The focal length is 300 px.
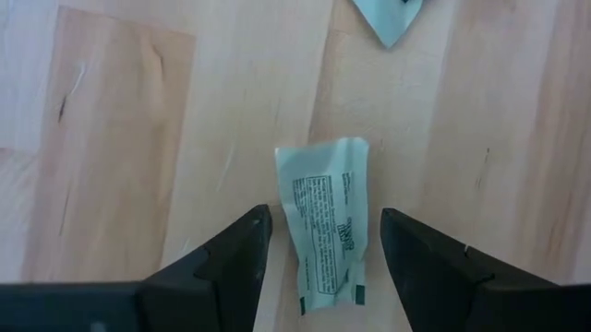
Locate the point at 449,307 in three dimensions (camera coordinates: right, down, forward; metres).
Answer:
(0.034, 0.031, 0.067)

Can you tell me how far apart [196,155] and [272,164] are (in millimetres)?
23

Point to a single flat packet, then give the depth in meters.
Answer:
[328,221], 0.094 meters

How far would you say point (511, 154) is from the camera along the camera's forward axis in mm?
99

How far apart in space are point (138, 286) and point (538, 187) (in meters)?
0.122

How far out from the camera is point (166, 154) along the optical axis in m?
0.087

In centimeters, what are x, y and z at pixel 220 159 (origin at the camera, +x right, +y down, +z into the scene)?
(-2.3, -0.3, 8.9)

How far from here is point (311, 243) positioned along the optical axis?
0.310 ft

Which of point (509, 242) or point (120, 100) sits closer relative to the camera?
point (120, 100)

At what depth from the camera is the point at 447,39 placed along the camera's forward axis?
0.092 meters

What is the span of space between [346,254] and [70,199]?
0.275 feet

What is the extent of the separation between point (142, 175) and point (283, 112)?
1.77 inches

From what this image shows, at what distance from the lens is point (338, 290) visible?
0.322 feet

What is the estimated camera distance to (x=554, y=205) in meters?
0.104

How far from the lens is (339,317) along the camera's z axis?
100 mm

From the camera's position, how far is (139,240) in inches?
3.51
